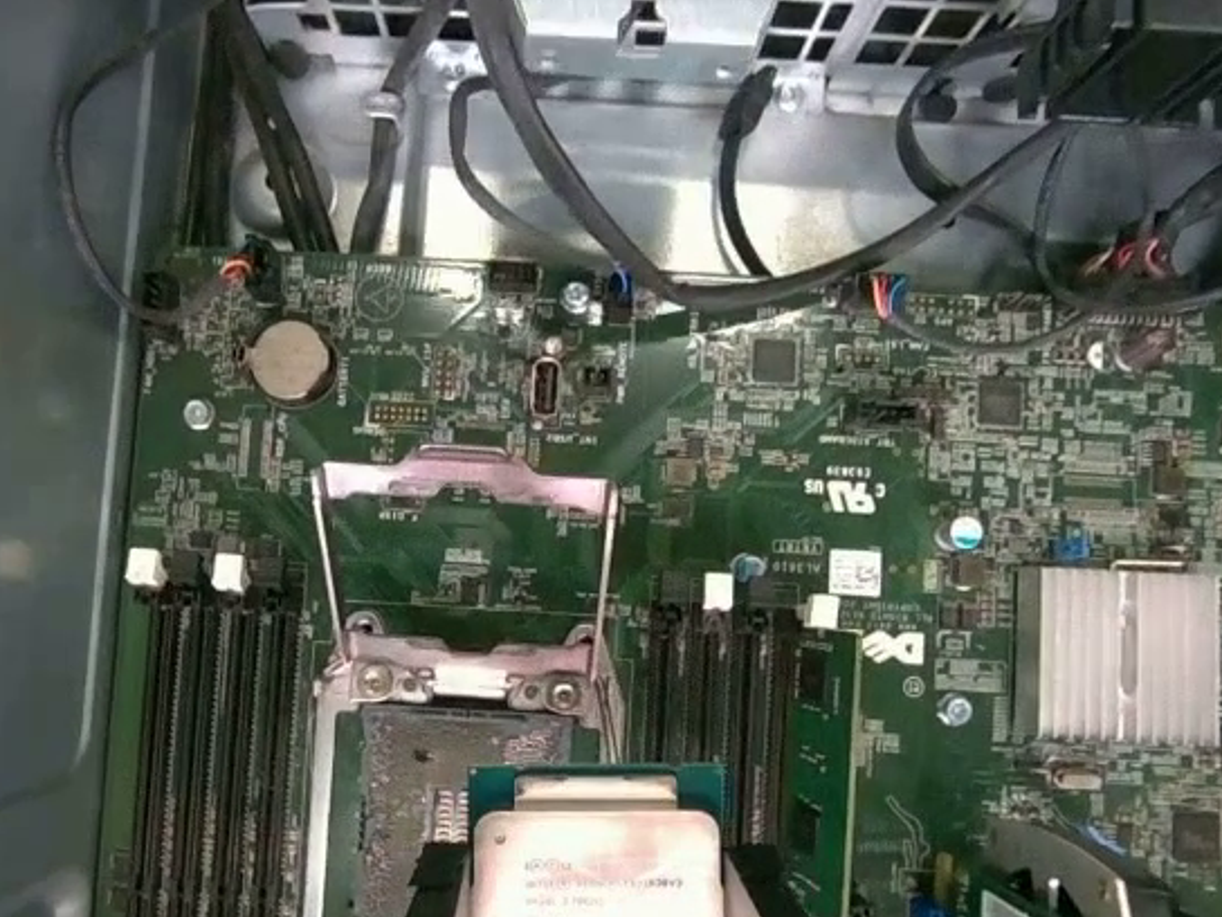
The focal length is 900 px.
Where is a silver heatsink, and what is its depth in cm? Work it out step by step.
Location: (1117, 661)
Endpoints: (1018, 653), (1218, 660)
Size in the image = √((1218 - 1018)² + (660 - 653)²) = 200 px
True size ≈ 4.6 cm
Depth = focal length · true size / size in the image = 900 · 4.6 / 200 = 20.7 cm
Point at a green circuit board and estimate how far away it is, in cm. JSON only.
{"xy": [803, 452], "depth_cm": 22.6}
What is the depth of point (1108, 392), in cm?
22.6
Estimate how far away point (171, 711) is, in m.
0.22
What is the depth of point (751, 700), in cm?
21.8
